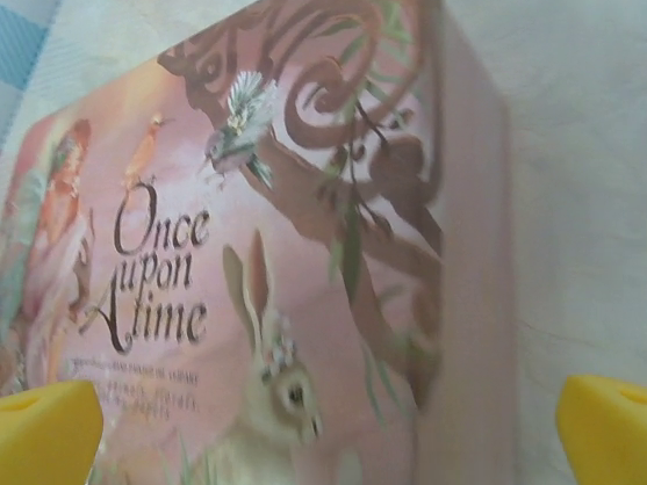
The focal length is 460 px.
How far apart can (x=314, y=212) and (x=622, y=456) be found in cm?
7.6

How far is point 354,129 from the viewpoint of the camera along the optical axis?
0.110 metres

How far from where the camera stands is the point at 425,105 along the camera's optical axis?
102mm

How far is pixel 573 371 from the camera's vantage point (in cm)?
14.6

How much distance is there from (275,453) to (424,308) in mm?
47

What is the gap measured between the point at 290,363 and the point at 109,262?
0.313 ft

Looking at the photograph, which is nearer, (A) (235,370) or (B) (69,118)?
(A) (235,370)

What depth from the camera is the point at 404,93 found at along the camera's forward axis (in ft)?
0.341

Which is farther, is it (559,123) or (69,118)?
(69,118)

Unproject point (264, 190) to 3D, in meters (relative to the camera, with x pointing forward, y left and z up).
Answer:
(0.124, 0.016, 0.014)

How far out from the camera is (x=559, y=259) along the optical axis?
155 millimetres

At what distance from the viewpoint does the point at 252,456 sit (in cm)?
10.6

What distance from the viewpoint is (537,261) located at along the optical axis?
159mm

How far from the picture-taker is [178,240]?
0.143 meters

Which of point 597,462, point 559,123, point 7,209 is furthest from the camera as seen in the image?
point 7,209

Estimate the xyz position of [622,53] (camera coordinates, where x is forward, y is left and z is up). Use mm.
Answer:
(157, -104, 66)

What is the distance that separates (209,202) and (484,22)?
14.2cm
